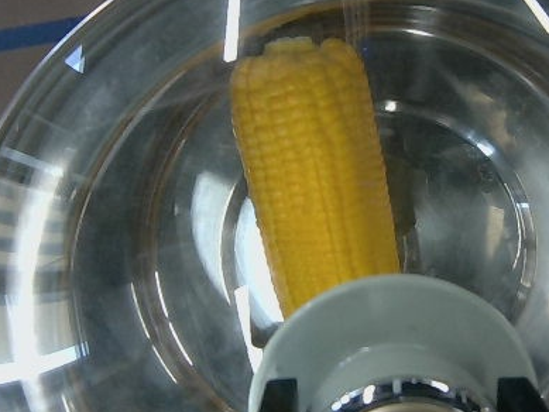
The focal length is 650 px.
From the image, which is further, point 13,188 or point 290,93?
point 290,93

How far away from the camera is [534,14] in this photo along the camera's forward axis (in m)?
0.18

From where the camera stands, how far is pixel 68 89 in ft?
0.60

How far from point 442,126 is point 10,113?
16.4 centimetres

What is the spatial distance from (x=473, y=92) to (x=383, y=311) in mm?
129

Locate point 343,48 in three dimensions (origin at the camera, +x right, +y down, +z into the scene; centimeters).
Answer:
(2.3, -5.4, 21.9)

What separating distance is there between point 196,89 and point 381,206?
0.249 feet

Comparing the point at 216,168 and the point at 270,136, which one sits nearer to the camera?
the point at 270,136

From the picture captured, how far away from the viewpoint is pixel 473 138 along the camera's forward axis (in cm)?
26.5

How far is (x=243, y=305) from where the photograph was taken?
0.920 ft

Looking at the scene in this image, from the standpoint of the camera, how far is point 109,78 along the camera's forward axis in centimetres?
18.6

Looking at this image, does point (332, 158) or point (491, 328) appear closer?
point (491, 328)

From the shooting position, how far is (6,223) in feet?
0.65

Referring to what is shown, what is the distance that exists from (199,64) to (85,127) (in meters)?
0.04

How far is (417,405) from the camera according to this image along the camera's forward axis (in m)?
0.13

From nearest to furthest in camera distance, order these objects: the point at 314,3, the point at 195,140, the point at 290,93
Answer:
the point at 314,3 < the point at 290,93 < the point at 195,140

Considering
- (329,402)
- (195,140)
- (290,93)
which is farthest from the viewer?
(195,140)

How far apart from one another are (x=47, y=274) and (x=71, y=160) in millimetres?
39

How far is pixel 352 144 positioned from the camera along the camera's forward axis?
21.9 cm

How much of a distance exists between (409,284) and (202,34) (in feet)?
0.30

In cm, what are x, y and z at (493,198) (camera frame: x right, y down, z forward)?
(9.4, -0.3, 27.2)

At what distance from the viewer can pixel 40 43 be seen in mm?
317

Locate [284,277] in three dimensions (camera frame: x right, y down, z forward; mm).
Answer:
(4, 26, 240)
